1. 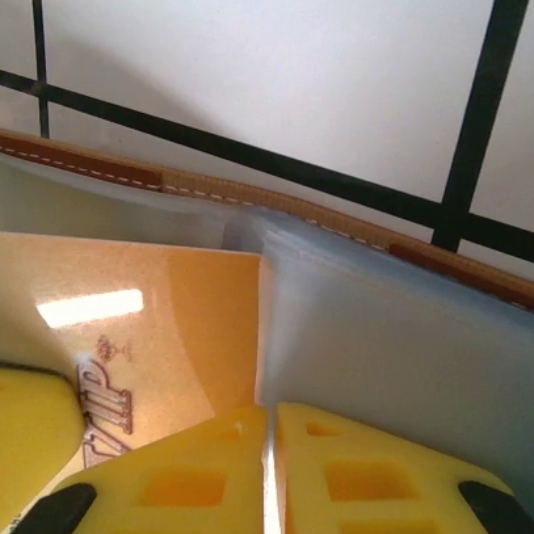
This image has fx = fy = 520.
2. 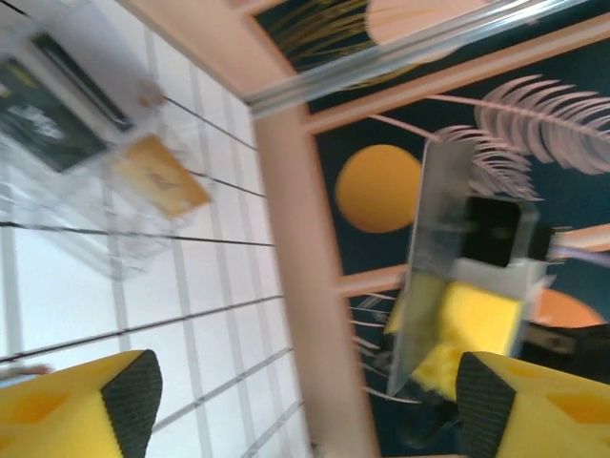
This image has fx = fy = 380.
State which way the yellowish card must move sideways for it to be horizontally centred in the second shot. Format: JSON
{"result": "right"}
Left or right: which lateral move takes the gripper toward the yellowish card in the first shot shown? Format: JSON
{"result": "left"}
